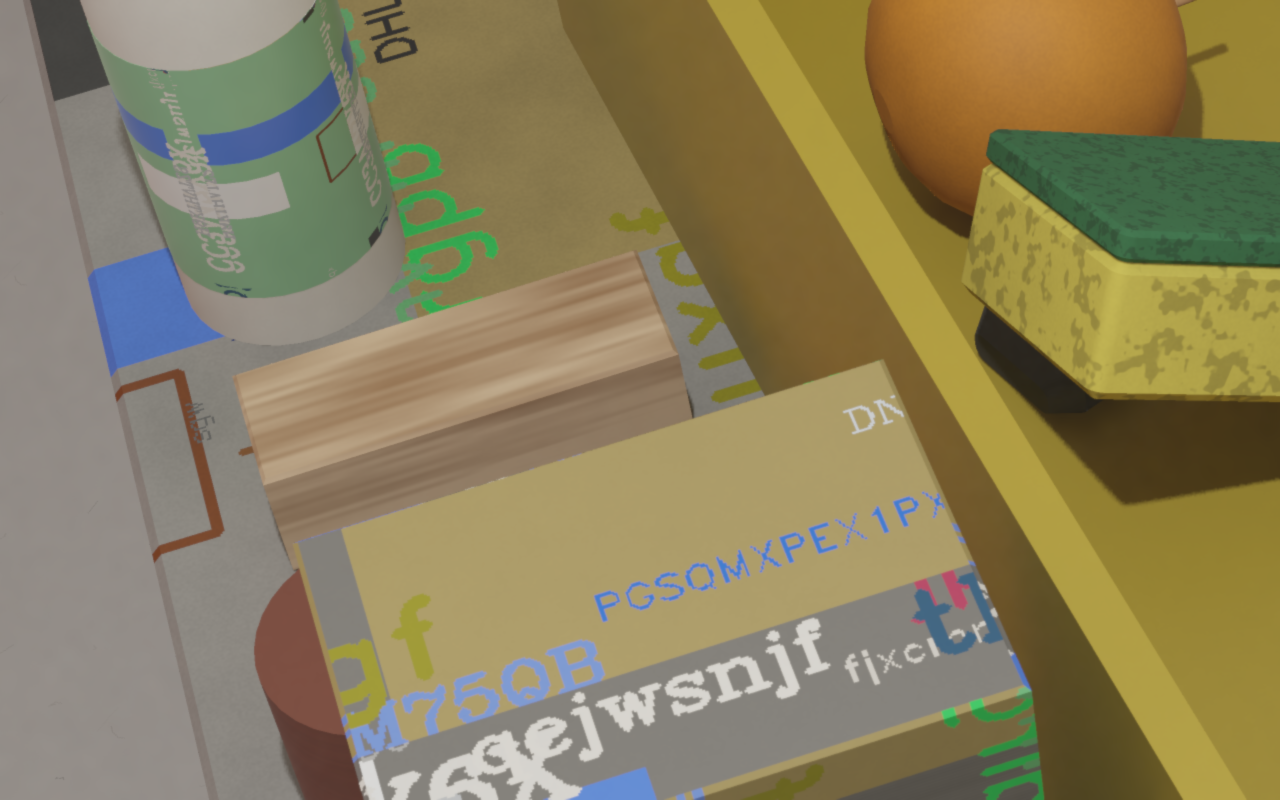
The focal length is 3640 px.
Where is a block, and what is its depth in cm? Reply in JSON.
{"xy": [462, 397], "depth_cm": 71.2}
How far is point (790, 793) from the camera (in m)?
0.491
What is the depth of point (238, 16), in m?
0.700
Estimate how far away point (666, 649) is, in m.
0.502
